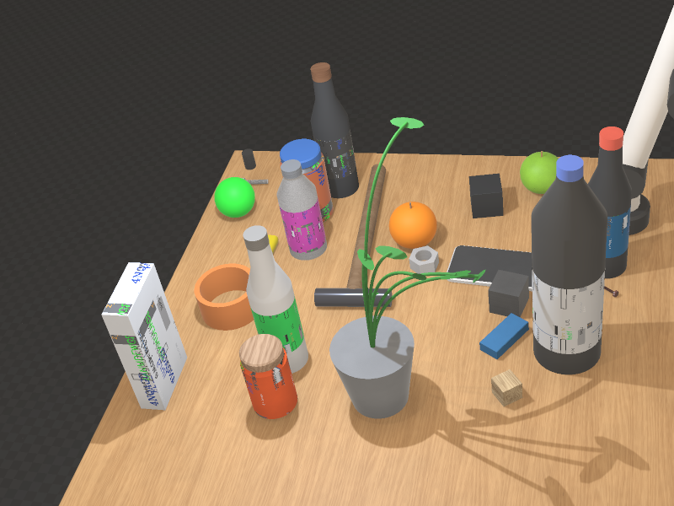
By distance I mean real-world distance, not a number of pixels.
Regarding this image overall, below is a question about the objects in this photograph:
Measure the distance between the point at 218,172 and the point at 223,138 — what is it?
0.177 metres

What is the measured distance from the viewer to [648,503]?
113.2cm

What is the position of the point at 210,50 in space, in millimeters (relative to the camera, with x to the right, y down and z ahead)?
(-455, -728, 3556)

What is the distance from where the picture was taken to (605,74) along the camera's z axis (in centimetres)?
308.2

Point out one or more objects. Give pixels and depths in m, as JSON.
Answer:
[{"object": "box", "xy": [145, 335], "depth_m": 1.273}, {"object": "hammer", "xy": [355, 280], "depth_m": 1.444}]

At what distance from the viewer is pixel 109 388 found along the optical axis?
2.384 m

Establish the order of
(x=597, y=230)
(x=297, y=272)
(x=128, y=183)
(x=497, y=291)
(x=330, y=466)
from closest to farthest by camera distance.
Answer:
(x=597, y=230), (x=330, y=466), (x=497, y=291), (x=297, y=272), (x=128, y=183)

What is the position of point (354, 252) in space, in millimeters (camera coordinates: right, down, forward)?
(26, -1, 1499)

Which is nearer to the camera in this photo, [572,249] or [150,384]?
[572,249]

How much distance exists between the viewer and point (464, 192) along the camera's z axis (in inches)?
62.96

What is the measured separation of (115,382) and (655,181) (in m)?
1.403

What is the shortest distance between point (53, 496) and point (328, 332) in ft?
3.470

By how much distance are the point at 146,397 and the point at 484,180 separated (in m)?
0.610

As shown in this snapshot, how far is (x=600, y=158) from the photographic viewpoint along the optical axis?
1.301m

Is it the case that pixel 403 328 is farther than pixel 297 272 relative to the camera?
No

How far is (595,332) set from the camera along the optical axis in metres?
1.252

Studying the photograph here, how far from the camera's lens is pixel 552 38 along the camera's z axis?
3285 millimetres

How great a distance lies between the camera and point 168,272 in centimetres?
267.1
